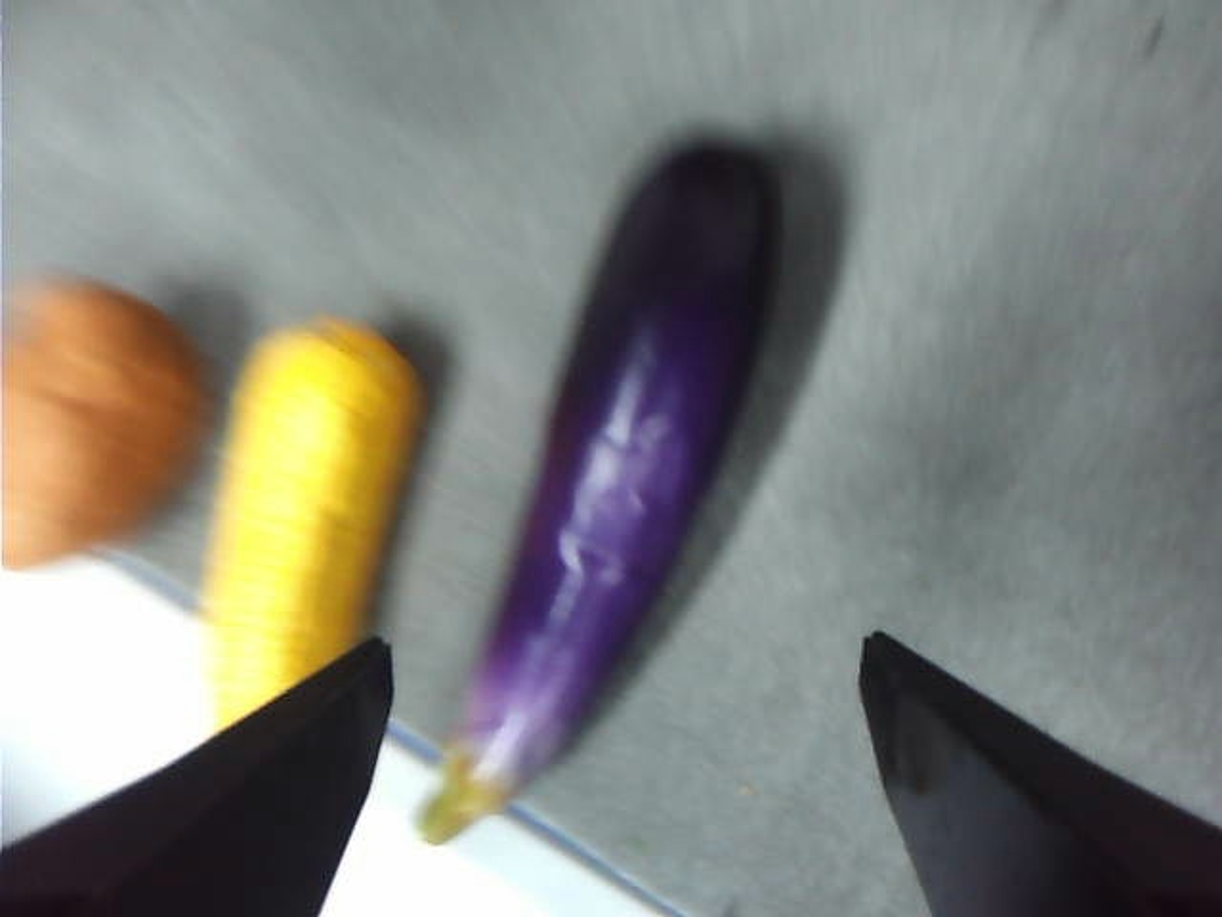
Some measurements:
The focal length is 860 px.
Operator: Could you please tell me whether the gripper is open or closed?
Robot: It is open.
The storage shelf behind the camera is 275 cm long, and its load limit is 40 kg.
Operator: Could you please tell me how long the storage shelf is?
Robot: The storage shelf is 275 cm long.
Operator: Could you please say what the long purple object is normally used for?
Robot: It is normally cooked and eaten as a vegetable.
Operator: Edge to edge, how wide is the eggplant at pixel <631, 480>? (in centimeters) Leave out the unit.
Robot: 4.1
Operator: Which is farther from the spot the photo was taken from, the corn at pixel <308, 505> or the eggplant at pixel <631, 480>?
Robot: corn
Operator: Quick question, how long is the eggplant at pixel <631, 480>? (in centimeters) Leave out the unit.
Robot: 17.9
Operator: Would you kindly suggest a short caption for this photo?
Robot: Produce beneath a robot gripper
